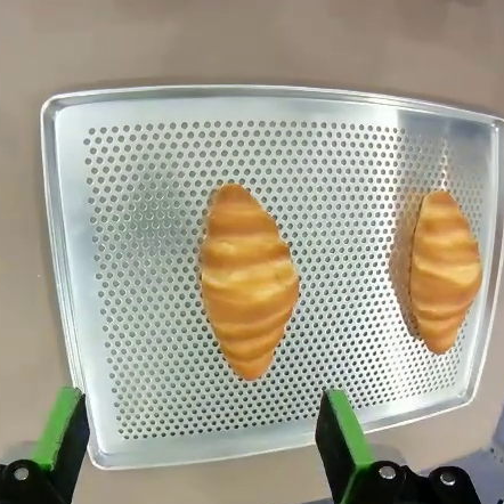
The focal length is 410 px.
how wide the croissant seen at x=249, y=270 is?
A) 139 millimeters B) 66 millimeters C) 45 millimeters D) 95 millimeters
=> B
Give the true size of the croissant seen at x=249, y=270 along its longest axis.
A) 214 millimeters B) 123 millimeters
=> B
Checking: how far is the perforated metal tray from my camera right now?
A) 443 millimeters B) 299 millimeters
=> B
